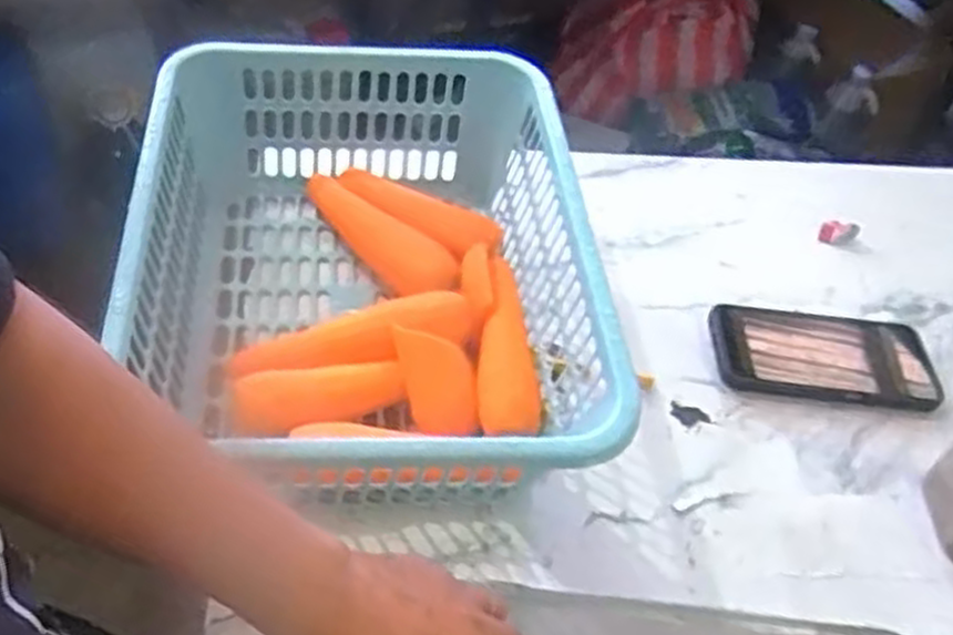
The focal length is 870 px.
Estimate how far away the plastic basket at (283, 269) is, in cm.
64.0
